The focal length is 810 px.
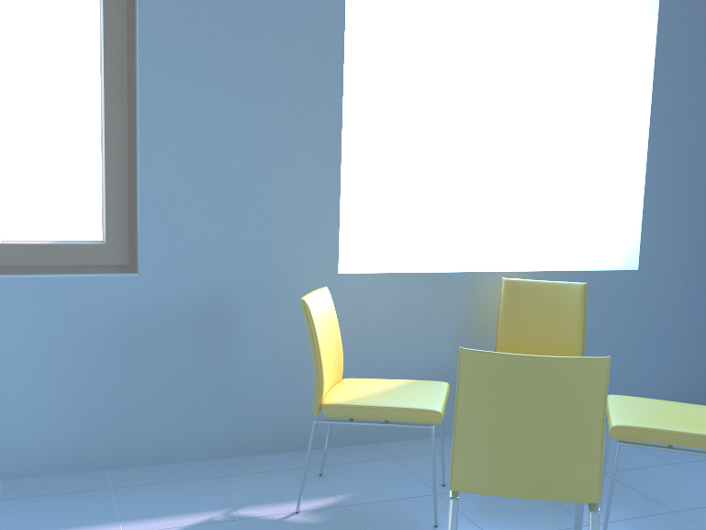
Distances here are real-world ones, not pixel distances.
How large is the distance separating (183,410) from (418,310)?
1.02 meters

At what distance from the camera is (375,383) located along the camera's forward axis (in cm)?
283

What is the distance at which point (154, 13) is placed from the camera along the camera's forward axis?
2.87 metres

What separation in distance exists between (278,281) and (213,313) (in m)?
0.28

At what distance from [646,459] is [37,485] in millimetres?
2316

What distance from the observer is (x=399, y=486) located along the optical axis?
2.88 meters

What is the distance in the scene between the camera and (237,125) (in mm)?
3012

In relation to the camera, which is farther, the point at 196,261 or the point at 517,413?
the point at 196,261

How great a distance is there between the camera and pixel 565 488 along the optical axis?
6.25 feet

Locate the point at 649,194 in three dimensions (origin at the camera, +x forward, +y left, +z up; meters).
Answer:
(3.72, -1.36, 0.32)

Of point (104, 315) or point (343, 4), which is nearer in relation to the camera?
point (104, 315)

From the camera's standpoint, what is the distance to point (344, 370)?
3267mm

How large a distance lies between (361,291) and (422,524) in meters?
1.02

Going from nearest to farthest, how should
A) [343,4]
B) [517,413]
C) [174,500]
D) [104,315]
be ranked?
[517,413], [174,500], [104,315], [343,4]

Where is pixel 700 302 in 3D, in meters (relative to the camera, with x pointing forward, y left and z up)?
(3.90, -1.68, -0.18)

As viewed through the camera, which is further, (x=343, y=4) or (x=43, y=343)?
(x=343, y=4)

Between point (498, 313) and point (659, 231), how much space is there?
998mm

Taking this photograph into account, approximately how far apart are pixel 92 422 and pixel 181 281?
598 mm

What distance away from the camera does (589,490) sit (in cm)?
191

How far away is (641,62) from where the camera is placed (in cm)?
373

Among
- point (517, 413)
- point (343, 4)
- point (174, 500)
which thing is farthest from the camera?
point (343, 4)

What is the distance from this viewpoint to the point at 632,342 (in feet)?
12.4

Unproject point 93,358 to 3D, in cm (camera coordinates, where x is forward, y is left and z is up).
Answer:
(291, 92, -33)
